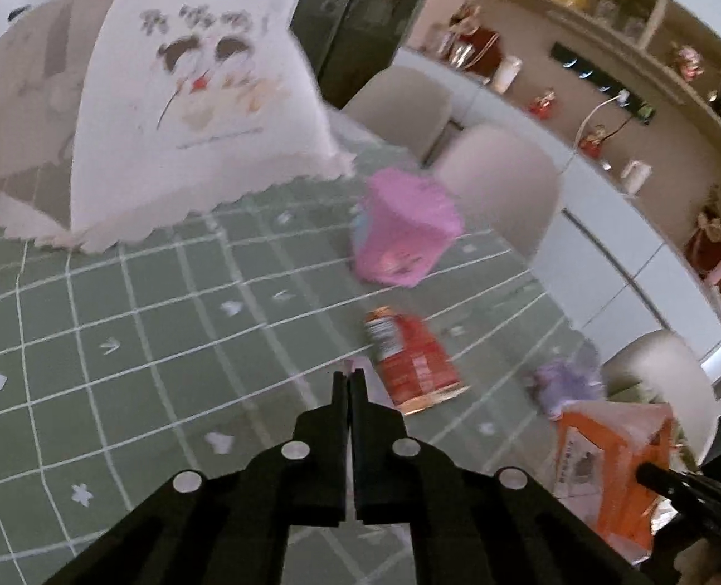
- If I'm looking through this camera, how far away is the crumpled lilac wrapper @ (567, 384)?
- About 295 millimetres.
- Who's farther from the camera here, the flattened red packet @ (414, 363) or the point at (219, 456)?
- The flattened red packet @ (414, 363).
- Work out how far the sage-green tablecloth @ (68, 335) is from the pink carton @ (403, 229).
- About 277 millimetres.
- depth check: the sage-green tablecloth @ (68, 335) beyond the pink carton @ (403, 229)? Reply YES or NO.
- NO.
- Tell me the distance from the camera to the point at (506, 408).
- About 293 millimetres.
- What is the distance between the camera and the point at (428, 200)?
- About 292 millimetres.
